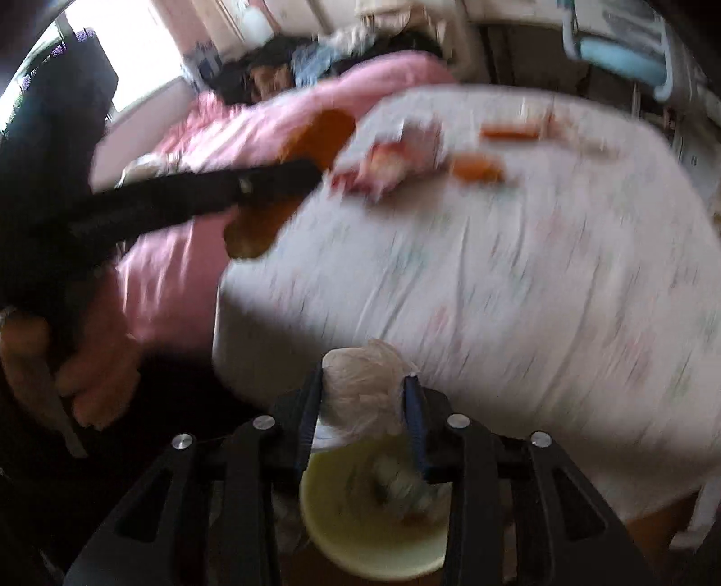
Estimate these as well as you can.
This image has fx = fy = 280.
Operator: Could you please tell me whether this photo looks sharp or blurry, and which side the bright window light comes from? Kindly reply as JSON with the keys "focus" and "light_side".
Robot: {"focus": "blurry", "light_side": "left"}
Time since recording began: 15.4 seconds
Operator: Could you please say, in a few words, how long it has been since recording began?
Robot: 15.4 seconds
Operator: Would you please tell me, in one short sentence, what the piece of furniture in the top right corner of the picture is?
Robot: It is a chair with a light blue seat.
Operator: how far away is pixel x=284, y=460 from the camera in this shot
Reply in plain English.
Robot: Maybe 0.065 meters.
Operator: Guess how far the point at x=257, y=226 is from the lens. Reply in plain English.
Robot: 0.112 meters from the camera.
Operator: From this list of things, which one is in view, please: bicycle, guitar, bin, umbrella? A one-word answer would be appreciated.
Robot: Bin
